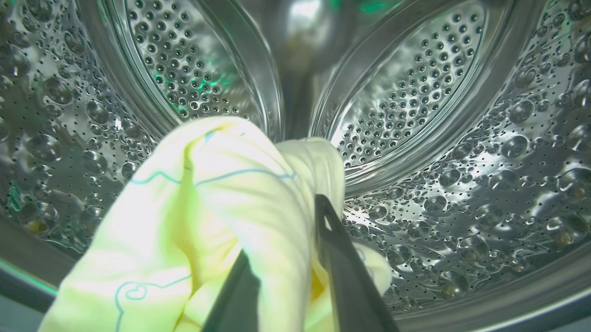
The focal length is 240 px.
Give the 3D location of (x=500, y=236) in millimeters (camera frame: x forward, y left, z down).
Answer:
(225, -199, 69)

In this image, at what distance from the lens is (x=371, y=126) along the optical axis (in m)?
0.354

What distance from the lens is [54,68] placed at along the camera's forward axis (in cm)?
21.7

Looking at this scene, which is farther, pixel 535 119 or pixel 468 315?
pixel 535 119

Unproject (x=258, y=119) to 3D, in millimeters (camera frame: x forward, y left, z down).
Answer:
(341, 54, -68)

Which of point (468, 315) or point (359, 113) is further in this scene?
point (359, 113)

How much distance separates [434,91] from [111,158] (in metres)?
0.413

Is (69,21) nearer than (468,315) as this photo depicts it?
No

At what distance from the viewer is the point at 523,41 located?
10.07 inches

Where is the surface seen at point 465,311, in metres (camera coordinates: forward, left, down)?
(0.150, -0.109, 0.093)

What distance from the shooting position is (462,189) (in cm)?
27.3

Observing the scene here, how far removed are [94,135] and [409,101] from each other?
1.293ft

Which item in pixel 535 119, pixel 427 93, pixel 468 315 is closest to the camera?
pixel 468 315

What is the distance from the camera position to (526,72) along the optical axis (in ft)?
0.819

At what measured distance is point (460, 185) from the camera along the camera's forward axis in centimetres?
27.6

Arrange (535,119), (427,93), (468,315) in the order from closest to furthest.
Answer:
(468,315), (535,119), (427,93)

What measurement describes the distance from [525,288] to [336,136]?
0.879ft

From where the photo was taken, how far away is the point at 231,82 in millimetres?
322

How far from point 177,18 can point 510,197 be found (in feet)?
1.374

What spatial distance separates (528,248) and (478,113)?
0.577ft

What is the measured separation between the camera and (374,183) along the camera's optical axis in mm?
376

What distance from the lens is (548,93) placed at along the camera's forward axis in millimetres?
224
